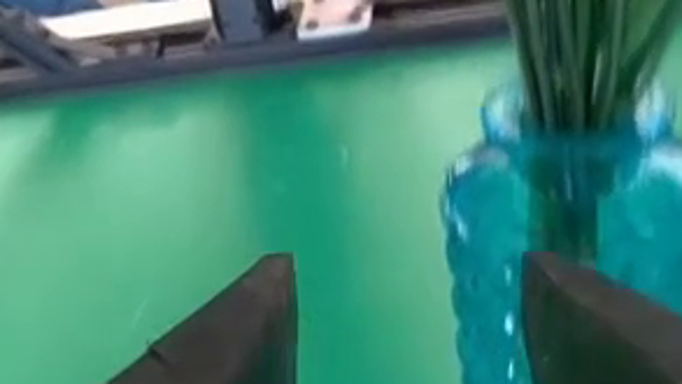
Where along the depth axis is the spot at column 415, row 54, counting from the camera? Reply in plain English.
Close to 49.1cm.
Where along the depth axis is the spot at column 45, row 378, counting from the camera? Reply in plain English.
Close to 29.8cm.
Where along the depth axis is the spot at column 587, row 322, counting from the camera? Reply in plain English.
Close to 8.4cm.
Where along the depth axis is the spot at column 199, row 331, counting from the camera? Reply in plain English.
Close to 7.8cm.
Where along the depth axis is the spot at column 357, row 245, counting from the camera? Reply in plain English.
Close to 33.5cm.
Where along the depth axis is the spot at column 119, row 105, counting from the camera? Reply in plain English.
Close to 50.5cm.
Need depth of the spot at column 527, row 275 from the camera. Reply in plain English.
I'd estimate 10.5cm.
